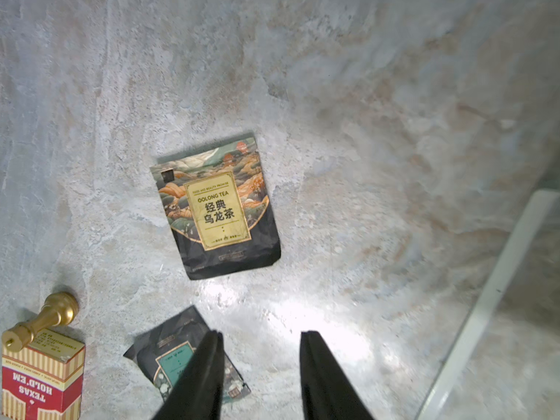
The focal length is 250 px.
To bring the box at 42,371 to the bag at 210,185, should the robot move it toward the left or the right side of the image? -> right
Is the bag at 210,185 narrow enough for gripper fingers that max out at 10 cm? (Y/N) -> Y
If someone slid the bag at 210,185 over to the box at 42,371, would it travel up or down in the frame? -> down
